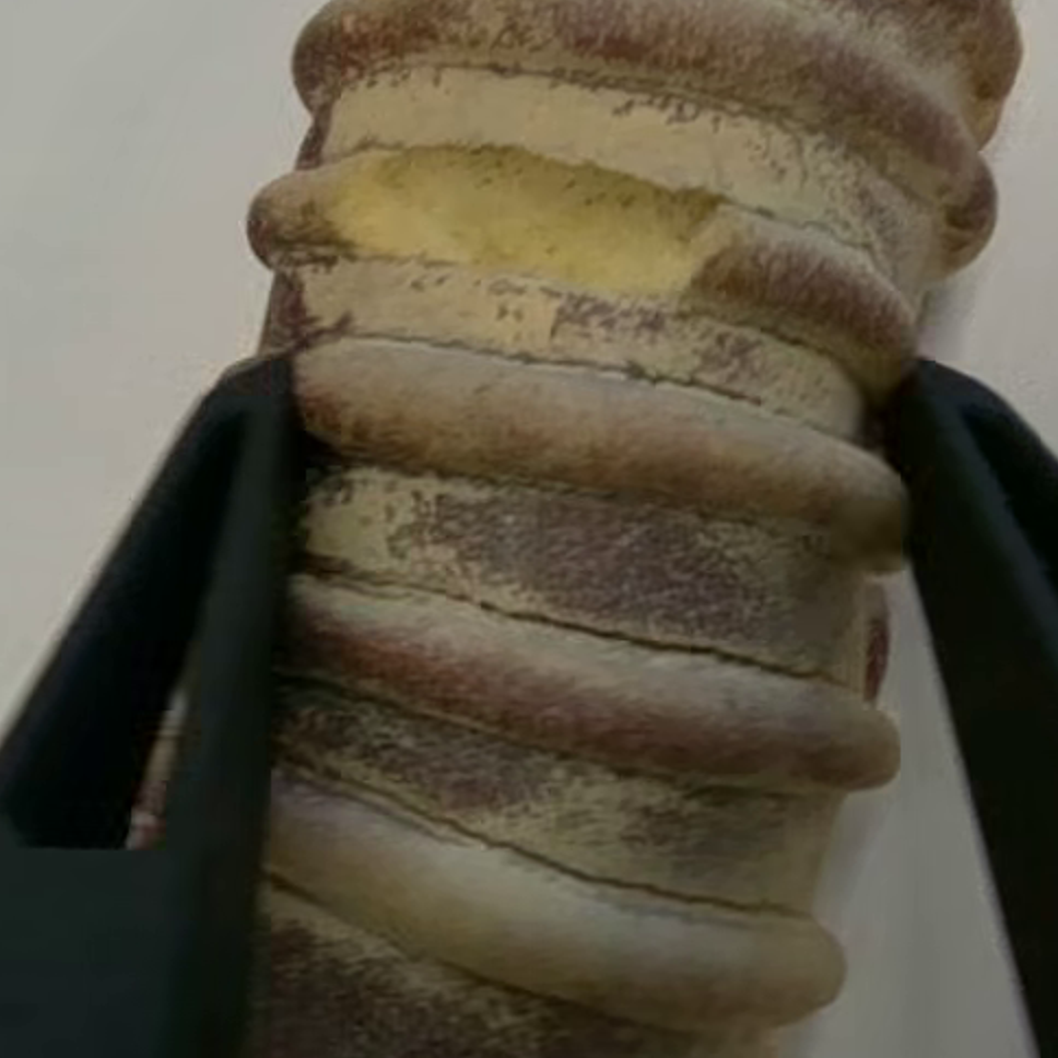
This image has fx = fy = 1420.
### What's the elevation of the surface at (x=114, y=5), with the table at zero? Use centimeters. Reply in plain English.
The surface at (x=114, y=5) is 0.0 cm above the table.

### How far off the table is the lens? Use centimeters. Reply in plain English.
The camera is 15.4 cm above the table.

